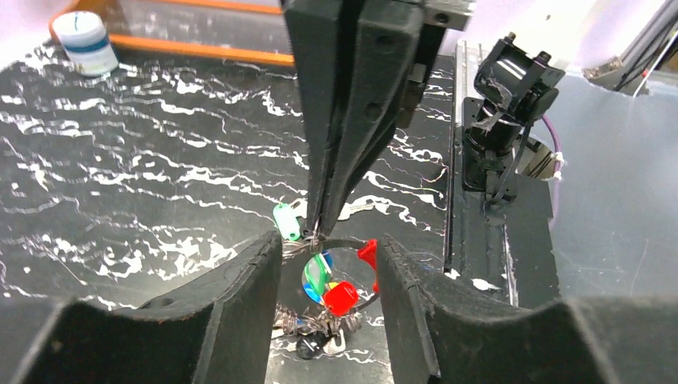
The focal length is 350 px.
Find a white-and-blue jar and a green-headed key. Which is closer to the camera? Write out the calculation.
White-and-blue jar: pixel (84, 34), depth ≈ 50.1 cm
Green-headed key: pixel (285, 222), depth ≈ 39.3 cm
Comparison: 39.3 < 50.1
Closer: green-headed key
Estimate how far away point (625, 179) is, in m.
0.482
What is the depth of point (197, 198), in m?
0.411
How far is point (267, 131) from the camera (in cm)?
49.2
